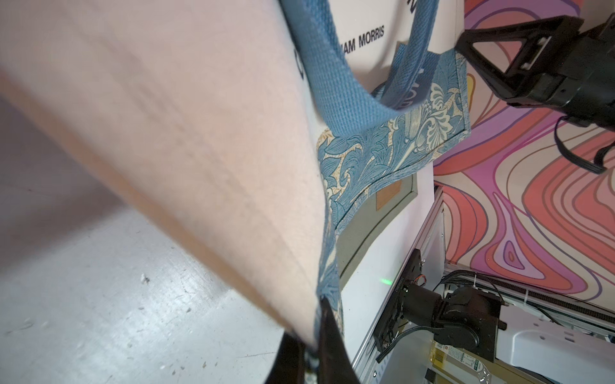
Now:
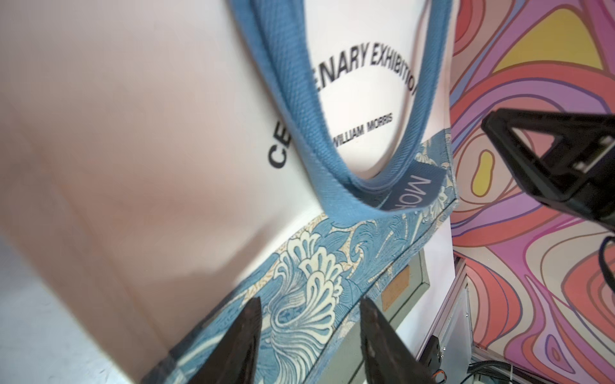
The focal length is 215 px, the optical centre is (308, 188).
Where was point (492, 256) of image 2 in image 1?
[466, 180]
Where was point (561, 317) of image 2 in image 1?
[519, 224]
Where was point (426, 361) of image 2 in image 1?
[411, 268]
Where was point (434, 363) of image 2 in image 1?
[416, 270]
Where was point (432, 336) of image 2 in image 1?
[415, 249]
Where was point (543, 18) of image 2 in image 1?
out of view
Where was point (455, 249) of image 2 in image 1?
[435, 178]
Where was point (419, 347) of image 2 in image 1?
[405, 257]
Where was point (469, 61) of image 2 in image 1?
out of view
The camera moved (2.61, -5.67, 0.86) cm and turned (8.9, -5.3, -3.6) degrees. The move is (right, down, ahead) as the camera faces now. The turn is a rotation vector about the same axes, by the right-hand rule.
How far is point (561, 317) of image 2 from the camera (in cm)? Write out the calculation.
Match in image 1: (519, 224)
Lens distortion: small, but non-square pixels can throw off triangulation
Depth by eye ~ 43.4 cm
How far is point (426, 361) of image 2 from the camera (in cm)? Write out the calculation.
Match in image 1: (411, 268)
Lens distortion: small, but non-square pixels can throw off triangulation
Depth by eye ~ 37.7 cm
